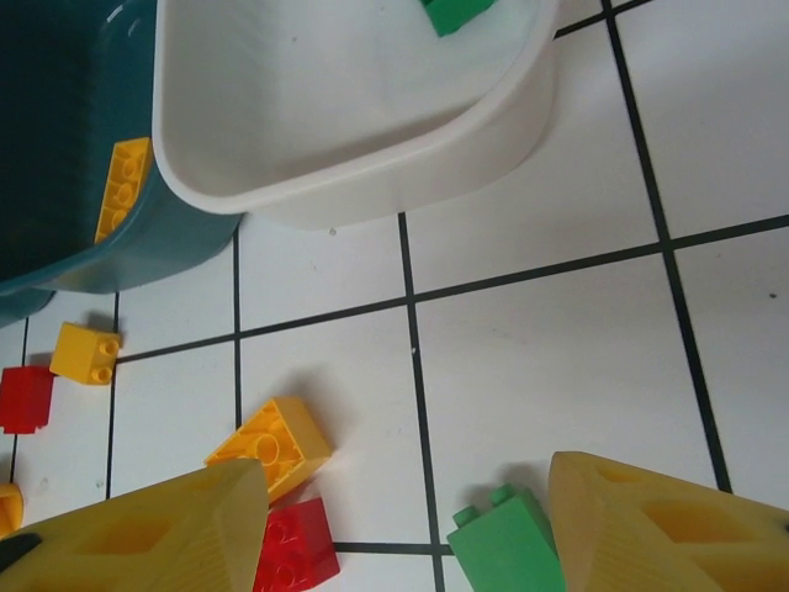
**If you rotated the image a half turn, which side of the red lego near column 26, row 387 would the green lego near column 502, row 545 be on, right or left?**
Left

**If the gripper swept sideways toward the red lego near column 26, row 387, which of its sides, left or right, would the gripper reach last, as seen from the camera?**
Left

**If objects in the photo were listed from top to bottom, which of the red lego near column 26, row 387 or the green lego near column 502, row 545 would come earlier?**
The red lego

